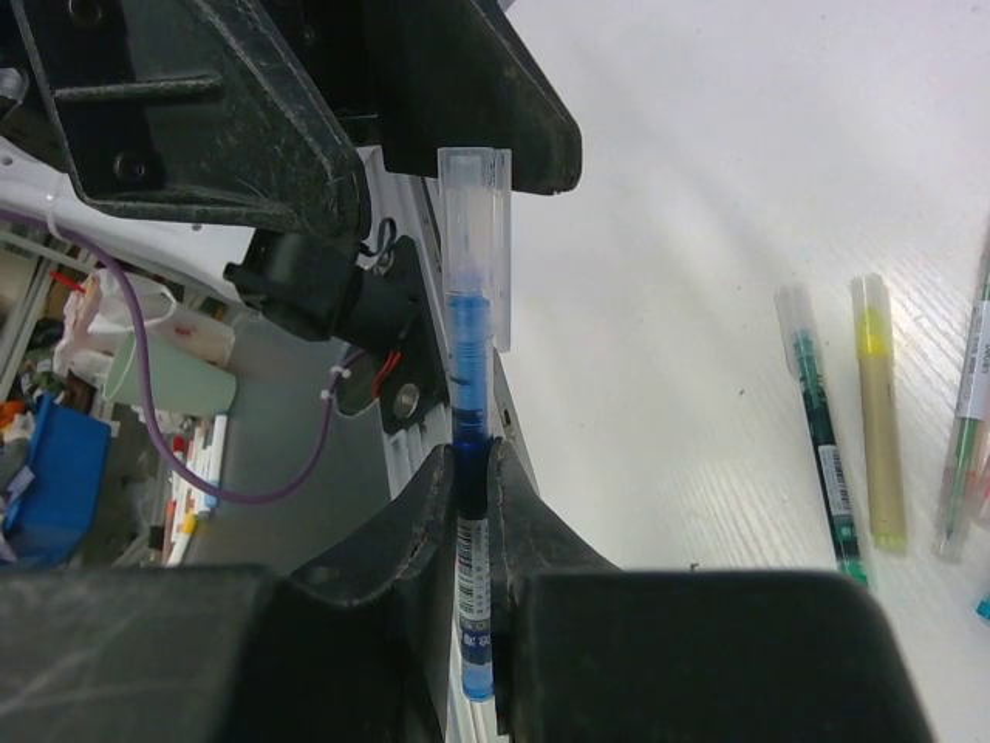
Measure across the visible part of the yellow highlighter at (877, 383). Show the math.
Real size ~ 11.7 cm
Opposite edges: (869, 276), (890, 549)
Size in the image = sqrt((890 - 869)**2 + (549 - 276)**2) = 274 px
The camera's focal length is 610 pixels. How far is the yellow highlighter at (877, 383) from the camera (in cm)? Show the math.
Distance = focal length * real size / size in the image = 610 * 11.7 / 274 = 26.0 cm
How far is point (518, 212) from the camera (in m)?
0.481
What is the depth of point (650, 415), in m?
0.333
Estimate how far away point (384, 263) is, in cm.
58.5
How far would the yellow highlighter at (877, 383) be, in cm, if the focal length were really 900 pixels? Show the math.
Distance = focal length * real size / size in the image = 900 * 11.7 / 274 = 38.4 cm
